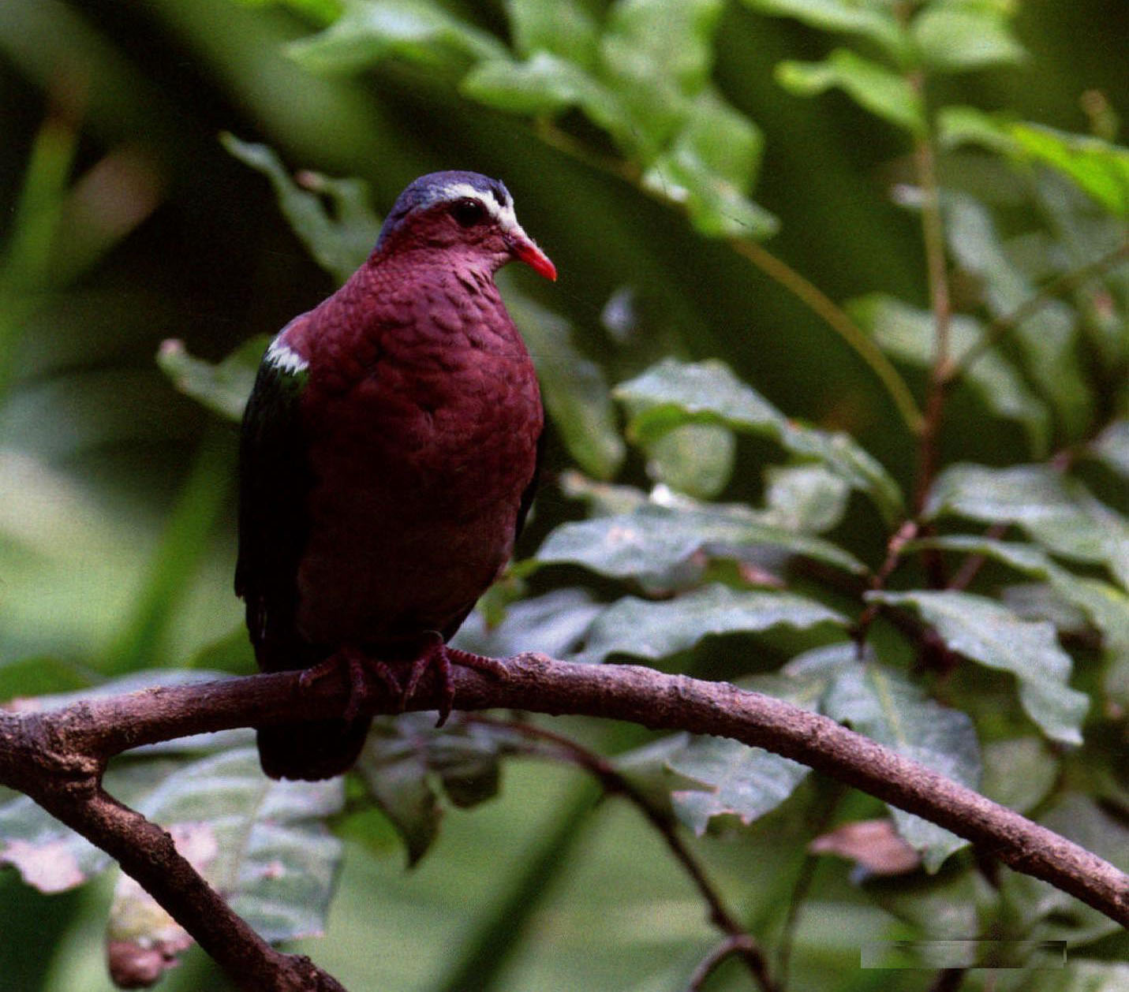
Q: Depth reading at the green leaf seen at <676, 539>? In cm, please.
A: 57.4 centimetres
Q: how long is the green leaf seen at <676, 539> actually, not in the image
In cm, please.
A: 9.2 centimetres
